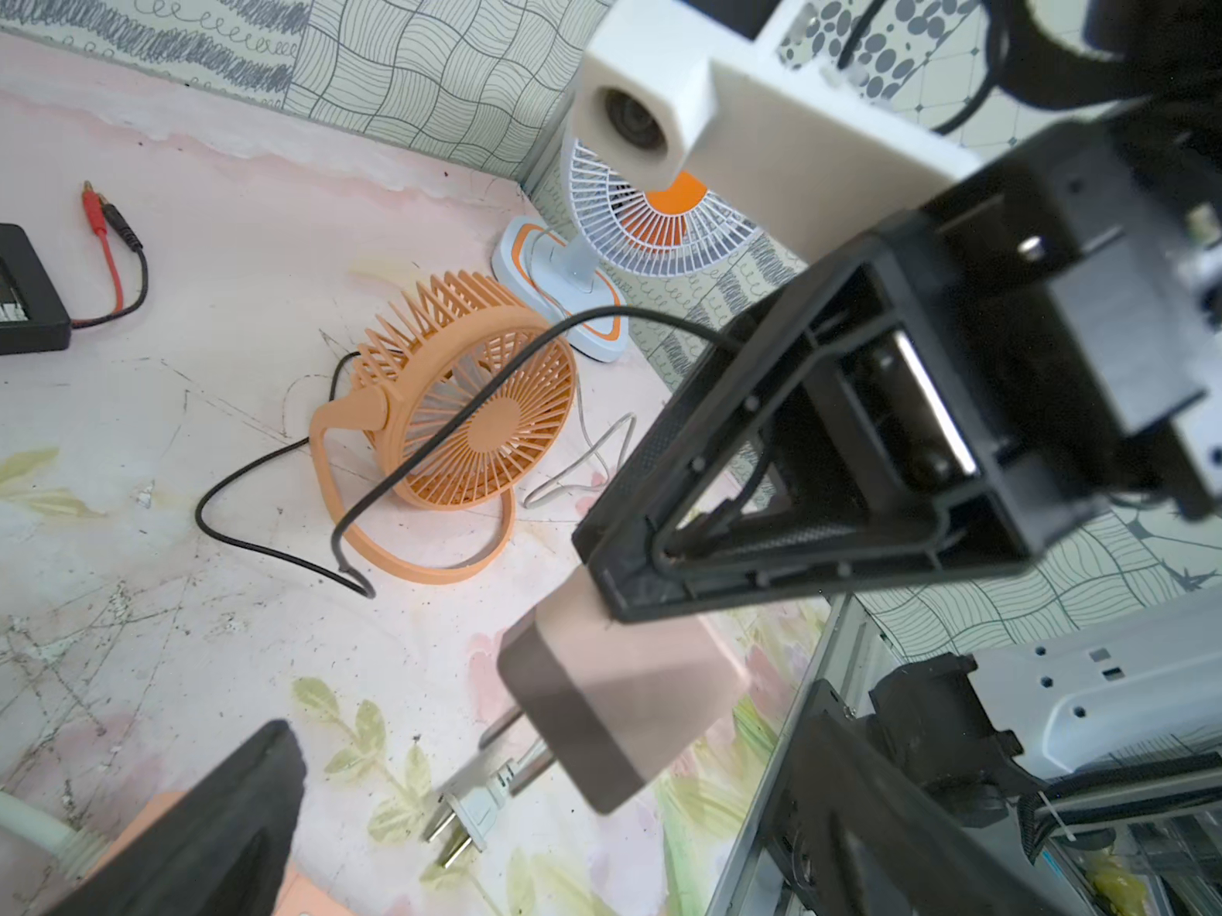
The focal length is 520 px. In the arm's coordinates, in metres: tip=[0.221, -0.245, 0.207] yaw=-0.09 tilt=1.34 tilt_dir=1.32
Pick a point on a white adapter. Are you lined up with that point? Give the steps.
White adapter: at (621, 689)
Where the gripper would land if it went straight down: (306, 899)
Offset right in the picture ≈ 0.025 m
Offset up in the picture ≈ 0.017 m
Picture right, in the arm's axes = (cos(yaw), sin(yaw)) = (cos(-0.09), sin(-0.09)) = (0.996, -0.090)
Picture up, in the arm's axes = (-sin(yaw), cos(yaw)) = (0.090, 0.996)
Move = offset right × picture right + offset up × picture up = 0.025 × (0.996, -0.090) + 0.017 × (0.090, 0.996) = (0.026, 0.015) m
New position = tip + move = (0.221, -0.245) + (0.026, 0.015) = (0.247, -0.230) m
Length of the move = √(0.026² + 0.015²) = 0.030 m
Lined up (within 0.02 m)? 0.030 ≥ 0.02, so no
